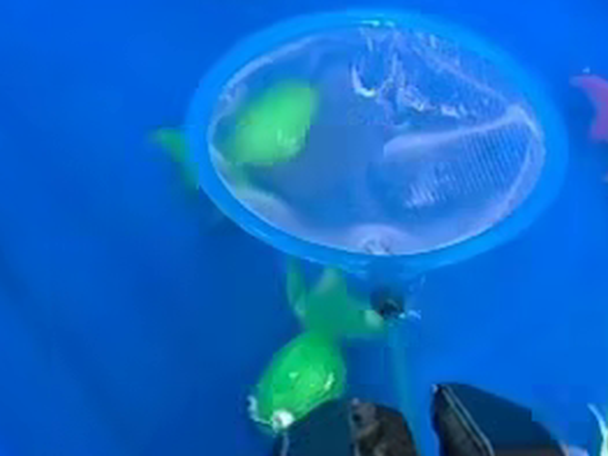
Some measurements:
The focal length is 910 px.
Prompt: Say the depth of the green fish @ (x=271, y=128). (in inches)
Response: 7 inches

